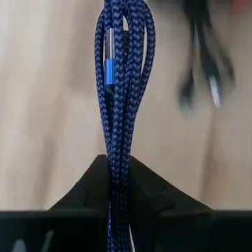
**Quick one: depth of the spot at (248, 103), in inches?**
7.7

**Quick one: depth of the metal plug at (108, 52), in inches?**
3.5

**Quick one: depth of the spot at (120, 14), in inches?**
3.5

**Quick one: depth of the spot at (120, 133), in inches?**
3.5

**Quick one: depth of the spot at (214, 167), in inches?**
7.7

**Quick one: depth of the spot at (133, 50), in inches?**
3.4

